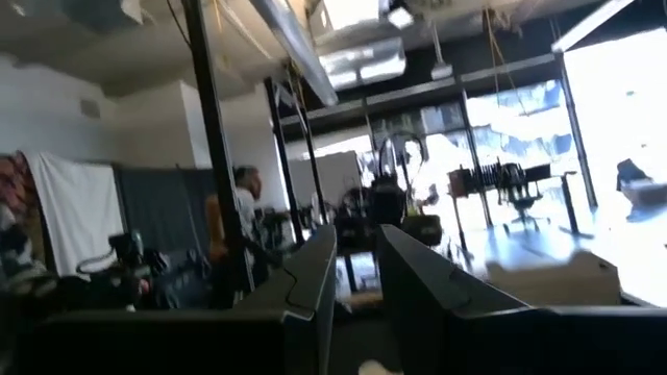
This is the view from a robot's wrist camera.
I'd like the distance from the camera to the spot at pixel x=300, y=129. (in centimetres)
326.4 cm

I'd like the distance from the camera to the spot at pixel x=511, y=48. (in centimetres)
430.4 cm

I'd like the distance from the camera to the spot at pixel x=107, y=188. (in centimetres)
331.7 cm

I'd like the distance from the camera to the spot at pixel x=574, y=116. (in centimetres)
411.3 cm

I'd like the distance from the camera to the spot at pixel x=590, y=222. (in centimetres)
386.9 cm

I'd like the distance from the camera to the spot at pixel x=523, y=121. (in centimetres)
426.0 cm

